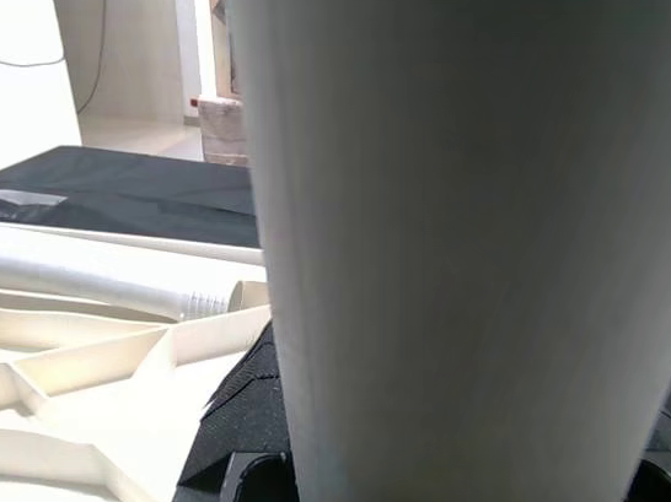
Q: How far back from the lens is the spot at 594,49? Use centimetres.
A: 3.5 centimetres
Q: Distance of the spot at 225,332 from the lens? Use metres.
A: 0.337 metres
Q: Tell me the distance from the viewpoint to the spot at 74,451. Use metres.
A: 0.249 metres
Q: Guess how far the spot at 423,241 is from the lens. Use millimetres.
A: 42 millimetres
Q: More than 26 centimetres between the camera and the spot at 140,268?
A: yes
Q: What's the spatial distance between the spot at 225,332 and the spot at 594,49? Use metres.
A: 0.323 metres
